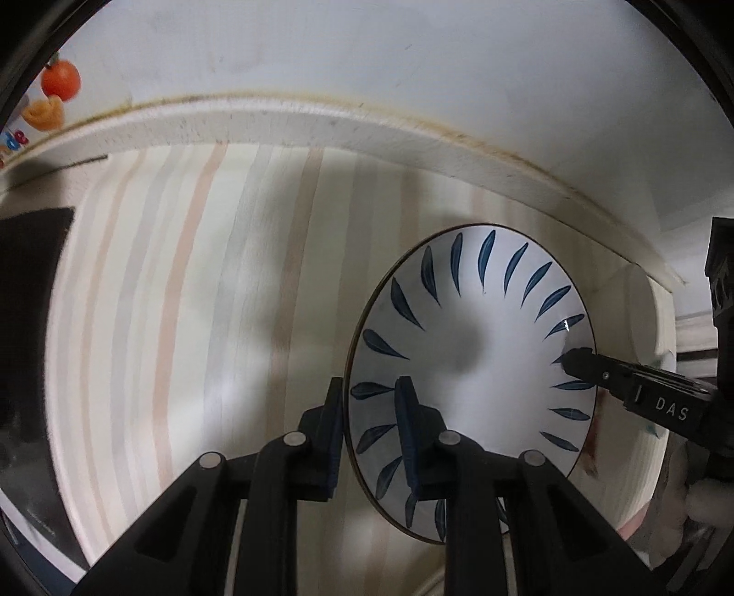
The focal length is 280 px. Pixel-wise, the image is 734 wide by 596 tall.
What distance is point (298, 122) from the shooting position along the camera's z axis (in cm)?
19.3

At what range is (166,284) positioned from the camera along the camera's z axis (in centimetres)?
17.3

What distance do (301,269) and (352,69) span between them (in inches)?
6.44

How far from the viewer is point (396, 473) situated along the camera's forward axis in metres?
0.134

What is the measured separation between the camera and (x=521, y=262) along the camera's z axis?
0.530 ft

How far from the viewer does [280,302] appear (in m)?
0.190

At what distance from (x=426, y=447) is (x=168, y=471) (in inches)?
8.27

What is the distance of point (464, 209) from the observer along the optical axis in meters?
0.232

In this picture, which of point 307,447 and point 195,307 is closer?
point 307,447

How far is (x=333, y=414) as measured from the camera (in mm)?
93

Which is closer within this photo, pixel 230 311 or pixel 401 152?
pixel 230 311

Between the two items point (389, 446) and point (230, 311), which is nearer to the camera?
point (389, 446)

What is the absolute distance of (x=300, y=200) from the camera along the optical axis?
7.94 inches

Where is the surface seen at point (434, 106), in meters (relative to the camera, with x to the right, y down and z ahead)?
(0.053, -0.170, 0.183)

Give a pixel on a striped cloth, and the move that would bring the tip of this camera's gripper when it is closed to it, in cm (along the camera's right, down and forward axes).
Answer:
(192, 298), offset (-12.8, -4.5, 4.6)

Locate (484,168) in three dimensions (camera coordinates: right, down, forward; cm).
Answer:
(10.8, -13.6, 22.6)

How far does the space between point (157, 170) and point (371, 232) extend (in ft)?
0.679

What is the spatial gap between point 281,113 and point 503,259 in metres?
0.207
